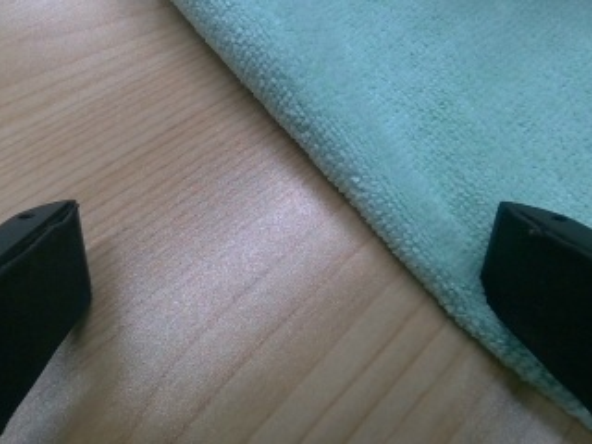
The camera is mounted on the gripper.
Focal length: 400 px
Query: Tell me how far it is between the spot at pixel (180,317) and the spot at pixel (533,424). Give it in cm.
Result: roughly 8.0 cm
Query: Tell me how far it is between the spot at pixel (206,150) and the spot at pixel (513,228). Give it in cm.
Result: roughly 7.4 cm
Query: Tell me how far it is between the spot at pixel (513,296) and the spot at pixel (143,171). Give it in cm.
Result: roughly 9.0 cm
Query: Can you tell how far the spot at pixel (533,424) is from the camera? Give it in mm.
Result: 90 mm or so.
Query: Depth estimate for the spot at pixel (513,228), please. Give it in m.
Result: Close to 0.081 m.
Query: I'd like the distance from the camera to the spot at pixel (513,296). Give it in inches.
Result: Roughly 3.2 in.
